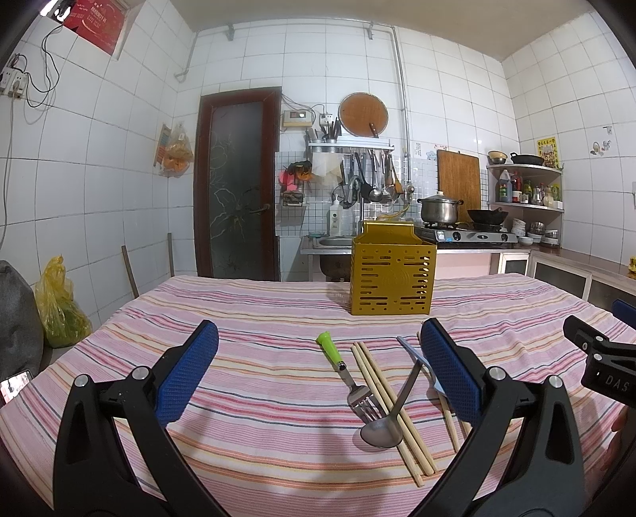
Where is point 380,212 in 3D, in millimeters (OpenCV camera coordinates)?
(439, -283, 1666)

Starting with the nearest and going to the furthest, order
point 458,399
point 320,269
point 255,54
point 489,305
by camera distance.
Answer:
point 458,399, point 489,305, point 320,269, point 255,54

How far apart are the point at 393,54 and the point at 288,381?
2.295m

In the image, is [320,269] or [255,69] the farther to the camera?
[255,69]

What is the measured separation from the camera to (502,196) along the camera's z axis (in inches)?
62.20

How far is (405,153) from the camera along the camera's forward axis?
1.629 m

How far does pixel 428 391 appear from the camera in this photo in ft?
0.709

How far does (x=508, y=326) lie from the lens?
0.312 metres

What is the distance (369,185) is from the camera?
1.534 m

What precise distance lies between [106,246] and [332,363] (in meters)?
1.354

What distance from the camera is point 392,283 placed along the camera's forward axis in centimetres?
41.7

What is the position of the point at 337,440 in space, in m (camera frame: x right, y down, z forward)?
(0.016, 0.157, 0.162)

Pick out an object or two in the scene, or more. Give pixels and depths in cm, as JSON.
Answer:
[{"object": "yellow slotted holder", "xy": [392, 275], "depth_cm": 41.4}, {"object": "chopsticks", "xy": [392, 402], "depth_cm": 20.6}, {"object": "striped cloth", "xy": [254, 398], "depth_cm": 21.2}, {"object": "fork", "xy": [352, 382], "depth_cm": 24.0}]

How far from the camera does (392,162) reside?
1620mm

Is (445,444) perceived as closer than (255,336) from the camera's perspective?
Yes

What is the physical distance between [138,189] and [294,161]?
1.090 meters

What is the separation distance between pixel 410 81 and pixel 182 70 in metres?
1.908

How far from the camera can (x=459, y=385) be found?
65mm
